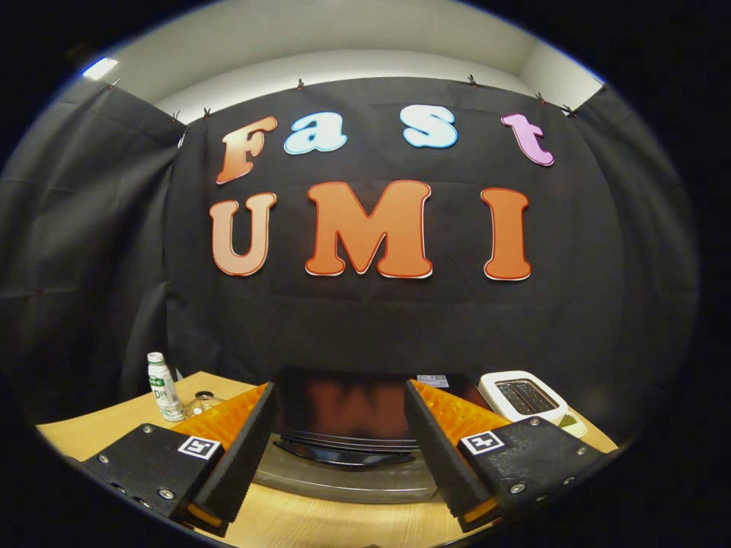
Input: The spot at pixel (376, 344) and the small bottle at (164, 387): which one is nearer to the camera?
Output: small bottle at (164, 387)
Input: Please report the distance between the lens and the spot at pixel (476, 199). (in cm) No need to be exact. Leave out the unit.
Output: 62
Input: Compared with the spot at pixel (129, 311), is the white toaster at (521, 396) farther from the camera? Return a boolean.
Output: false
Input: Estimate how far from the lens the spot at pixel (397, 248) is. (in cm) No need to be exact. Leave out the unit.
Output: 64
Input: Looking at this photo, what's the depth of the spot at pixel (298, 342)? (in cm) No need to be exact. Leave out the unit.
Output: 67
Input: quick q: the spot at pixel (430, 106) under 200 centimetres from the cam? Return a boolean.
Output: true
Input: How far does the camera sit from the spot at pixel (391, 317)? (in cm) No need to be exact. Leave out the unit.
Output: 64
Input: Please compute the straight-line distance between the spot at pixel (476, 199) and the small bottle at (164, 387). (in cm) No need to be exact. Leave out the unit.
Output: 89
